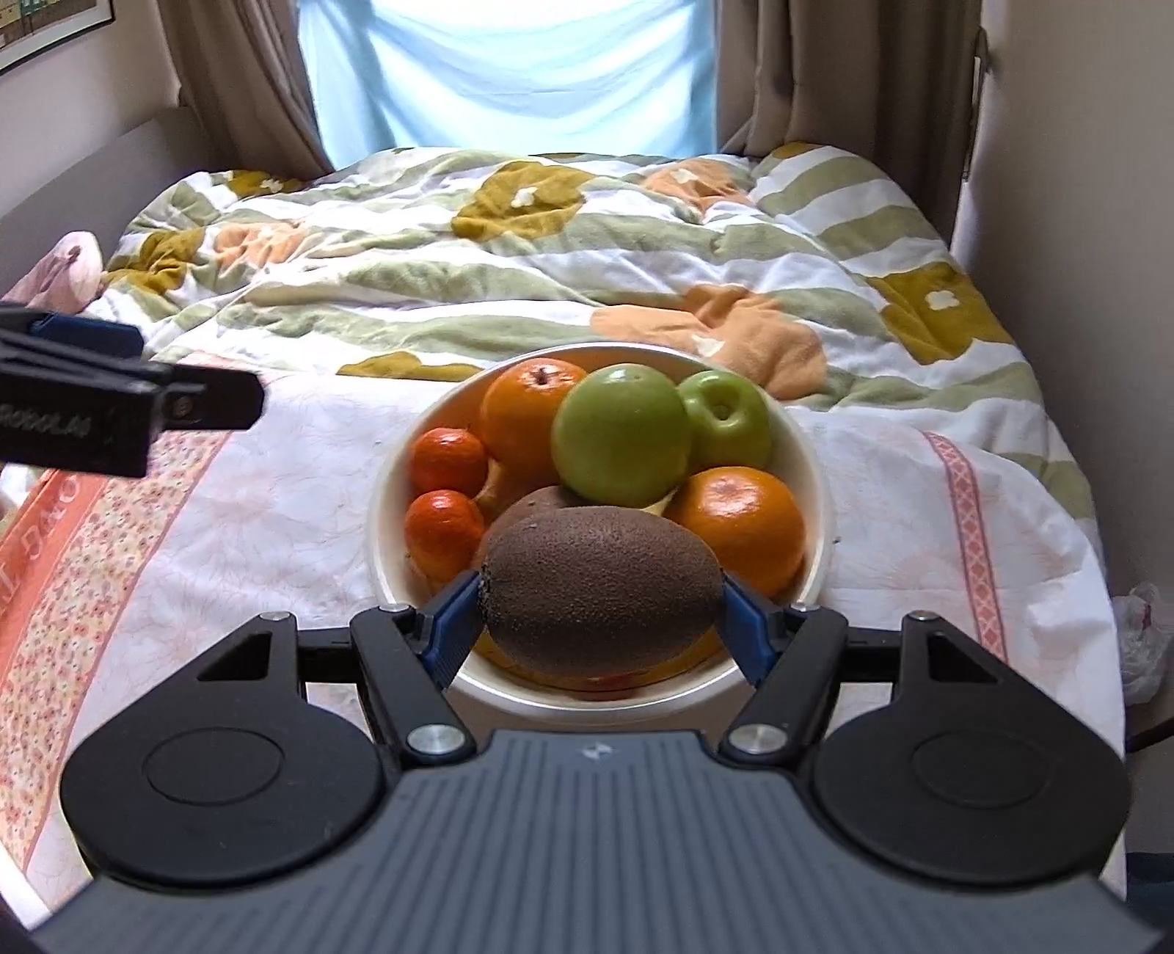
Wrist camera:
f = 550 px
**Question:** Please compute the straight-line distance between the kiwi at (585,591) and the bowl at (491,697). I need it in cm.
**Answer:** about 7.9 cm

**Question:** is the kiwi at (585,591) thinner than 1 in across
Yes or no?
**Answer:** no

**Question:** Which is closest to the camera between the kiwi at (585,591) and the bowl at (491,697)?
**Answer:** the kiwi

